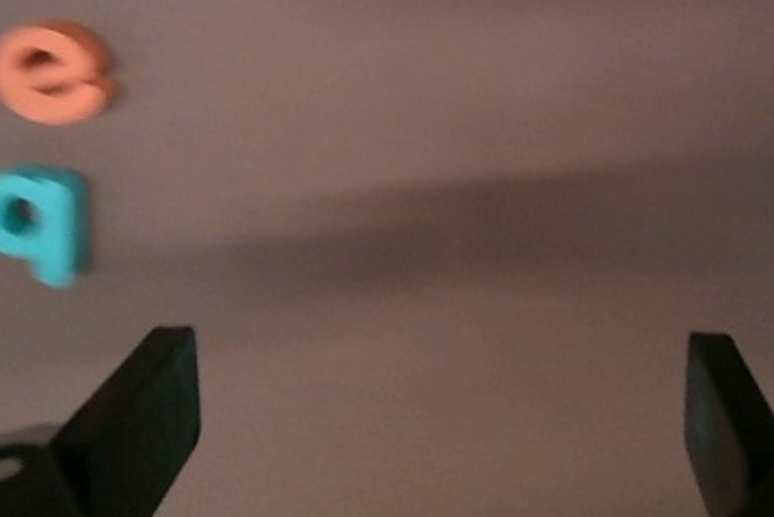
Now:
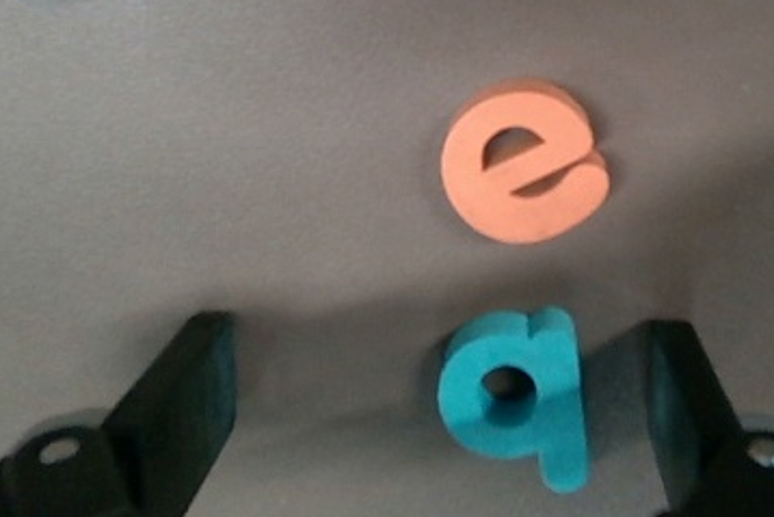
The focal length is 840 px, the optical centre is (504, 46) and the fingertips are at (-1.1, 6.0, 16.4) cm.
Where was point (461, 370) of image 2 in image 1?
out of view
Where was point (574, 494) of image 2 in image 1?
[61, 289]
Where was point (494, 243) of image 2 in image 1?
[21, 118]
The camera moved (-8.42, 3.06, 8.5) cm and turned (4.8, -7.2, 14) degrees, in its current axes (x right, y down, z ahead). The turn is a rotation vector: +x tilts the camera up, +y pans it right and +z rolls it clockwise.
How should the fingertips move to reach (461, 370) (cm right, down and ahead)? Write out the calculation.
In image 1: out of view, so can't triangulate
Estimated depth ≈ 14.1 cm
Right of the camera = (x − centre x) × depth / focal length = (461 − 504) × 14.1 / 840 = -0.7 cm
Down from the camera = (y − centre y) × depth / focal length = (370 − 46) × 14.1 / 840 = 5.4 cm
From the fingertips = (right, down, depth) − fingertips = (-0.7, 5.4, 14.1) − (-1.1, 6.0, 16.4) = (0.4, -0.6, -2.3) cm
Between the fingers? yes
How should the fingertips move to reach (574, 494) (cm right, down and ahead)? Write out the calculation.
In image 1: (61, 289)
Lens distortion: small
Without the rotation = (61, 289) rotated by (-4.8, 7.2, -14) degrees = (253, 439)
Parallax in x = 253 − 574 = -321 px
Pixels from centre = 253 − 504 = -251 px
Depth = (focal length × move right − pixels from centre × move ahead) / parallax = (840 × (-8.42) − (-251) × 8.5) / (-321) = (-7072.8 − (-2133.5)) / (-321) = -4939.3 / (-321) = 15.4 cm
Right of the camera = (x − centre x) × depth / focal length = (574 − 504) × 15.4 / 840 = 1.3 cm
Down from the camera = (y − centre y) × depth / focal length = (494 − 46) × 15.4 / 840 = 8.2 cm
From the fingertips = (right, down, depth) − fingertips = (1.3, 8.2, 15.4) − (-1.1, 6.0, 16.4) = (2.4, 2.2, -1.0) cm
Between the fingers? no
